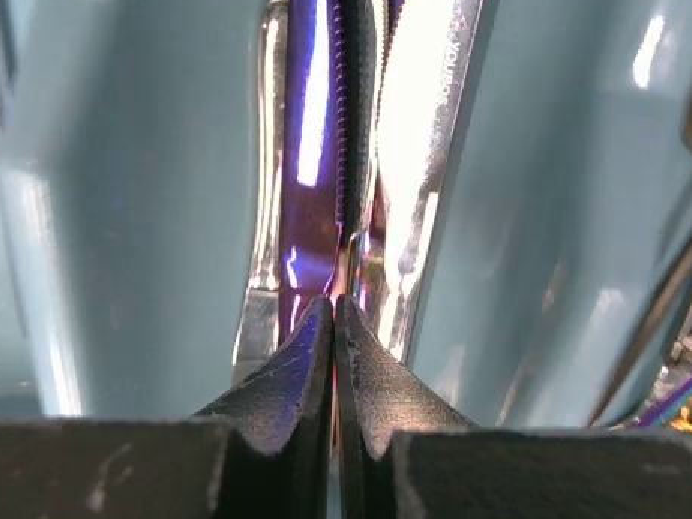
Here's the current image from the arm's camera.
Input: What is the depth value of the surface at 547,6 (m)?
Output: 0.145 meters
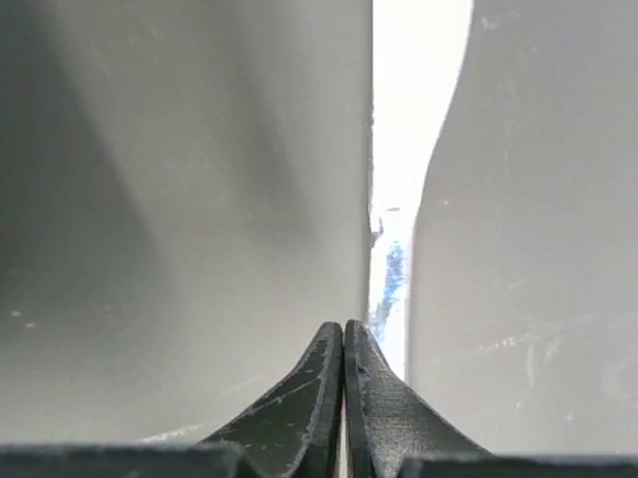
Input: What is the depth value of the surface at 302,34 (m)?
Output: 0.146 meters
